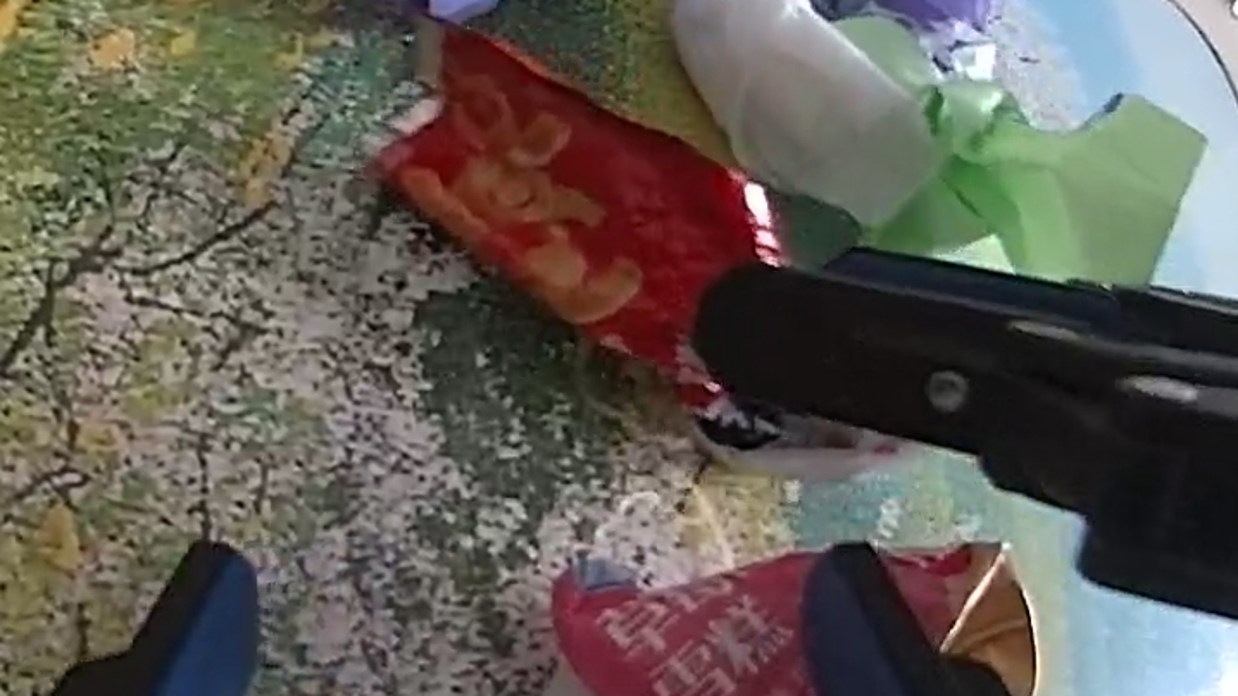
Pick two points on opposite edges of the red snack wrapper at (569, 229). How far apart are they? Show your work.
Actual size ≈ 3.3 cm
Edges: (527, 294), (640, 124)
Size in the image = √((640 - 527)² + (294 - 124)²) = 204 px
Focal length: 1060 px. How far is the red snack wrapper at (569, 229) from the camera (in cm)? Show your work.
Distance from the camera = focal length × actual size / size in the image = 1060 × 3.3 / 204 = 17.1 cm
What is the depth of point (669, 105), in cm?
21.9
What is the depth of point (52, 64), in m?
0.165
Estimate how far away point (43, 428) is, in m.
0.134
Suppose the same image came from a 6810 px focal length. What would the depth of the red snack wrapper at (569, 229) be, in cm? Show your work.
Distance from the camera = focal length × actual size / size in the image = 6810 × 3.3 / 204 = 110.2 cm
